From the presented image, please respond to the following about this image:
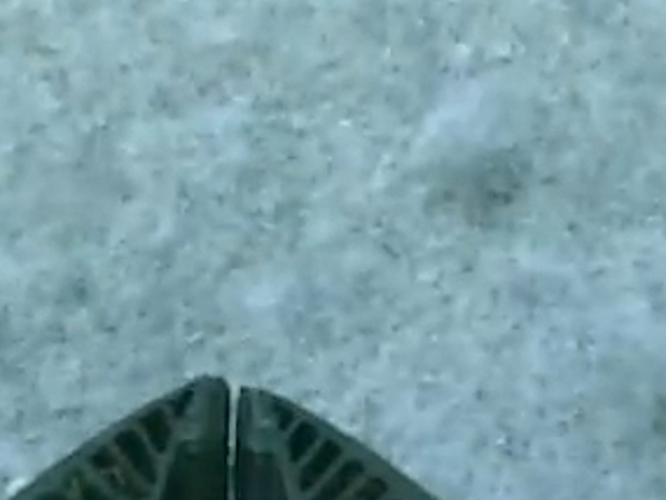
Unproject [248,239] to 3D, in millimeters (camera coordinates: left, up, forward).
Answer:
(11, 1, 140)

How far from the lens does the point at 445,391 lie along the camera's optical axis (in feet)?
0.452

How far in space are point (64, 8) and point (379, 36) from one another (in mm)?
44

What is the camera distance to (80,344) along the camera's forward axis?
0.139 m

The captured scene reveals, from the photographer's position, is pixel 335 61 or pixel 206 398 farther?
pixel 335 61

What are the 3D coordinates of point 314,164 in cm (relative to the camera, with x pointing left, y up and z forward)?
(0.3, 1.2, 14.2)

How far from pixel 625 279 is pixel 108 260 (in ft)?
0.224

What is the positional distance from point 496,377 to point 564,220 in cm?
2.3

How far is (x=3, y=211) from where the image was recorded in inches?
5.56

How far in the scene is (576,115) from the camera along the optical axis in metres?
0.142

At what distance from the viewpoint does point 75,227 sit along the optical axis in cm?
14.1

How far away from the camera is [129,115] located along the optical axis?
5.62 inches

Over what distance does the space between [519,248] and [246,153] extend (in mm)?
39

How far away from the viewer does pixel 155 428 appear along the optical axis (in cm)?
11.7

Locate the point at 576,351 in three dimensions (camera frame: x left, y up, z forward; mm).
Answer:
(-31, -13, 138)

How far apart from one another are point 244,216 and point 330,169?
0.52 inches

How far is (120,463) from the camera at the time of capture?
0.360 ft

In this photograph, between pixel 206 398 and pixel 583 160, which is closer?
pixel 206 398

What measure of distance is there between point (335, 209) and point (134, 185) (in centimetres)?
2.7

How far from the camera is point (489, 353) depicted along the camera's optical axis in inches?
5.44
